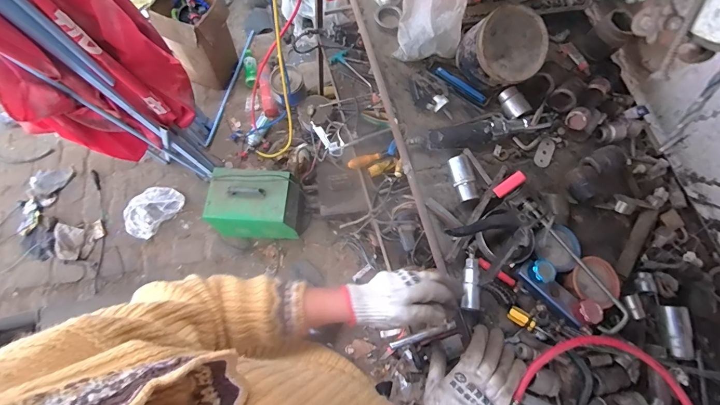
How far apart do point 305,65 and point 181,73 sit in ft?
2.435

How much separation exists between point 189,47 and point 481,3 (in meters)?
1.198

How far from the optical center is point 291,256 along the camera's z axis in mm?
1548

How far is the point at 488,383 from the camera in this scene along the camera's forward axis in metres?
0.499

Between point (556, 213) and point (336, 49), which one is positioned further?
point (336, 49)

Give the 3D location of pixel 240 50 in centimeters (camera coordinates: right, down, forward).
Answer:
(-66.5, -84.1, 189.6)

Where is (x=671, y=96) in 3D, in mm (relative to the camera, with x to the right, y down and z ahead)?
(586, -199, 644)

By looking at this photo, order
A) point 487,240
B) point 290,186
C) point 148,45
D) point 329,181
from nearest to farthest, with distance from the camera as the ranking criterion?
1. point 487,240
2. point 148,45
3. point 290,186
4. point 329,181

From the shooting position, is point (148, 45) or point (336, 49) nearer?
point (148, 45)

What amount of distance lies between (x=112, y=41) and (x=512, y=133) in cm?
97.7

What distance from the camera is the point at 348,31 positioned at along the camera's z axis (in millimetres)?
1054

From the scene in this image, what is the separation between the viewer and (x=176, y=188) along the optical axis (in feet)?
5.278

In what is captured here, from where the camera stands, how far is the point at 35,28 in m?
0.725

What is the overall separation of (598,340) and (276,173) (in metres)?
1.129

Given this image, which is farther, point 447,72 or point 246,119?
point 246,119

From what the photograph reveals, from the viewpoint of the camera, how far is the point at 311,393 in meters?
0.308

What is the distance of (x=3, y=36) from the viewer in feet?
2.299

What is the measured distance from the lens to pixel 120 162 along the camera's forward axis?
5.208 feet

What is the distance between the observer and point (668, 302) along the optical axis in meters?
0.555

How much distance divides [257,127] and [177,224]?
0.570 m

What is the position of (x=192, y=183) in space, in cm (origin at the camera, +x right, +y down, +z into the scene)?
(-78.8, -9.1, 161.2)

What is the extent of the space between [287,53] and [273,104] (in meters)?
0.332

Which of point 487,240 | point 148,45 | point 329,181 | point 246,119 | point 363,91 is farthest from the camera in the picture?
point 246,119
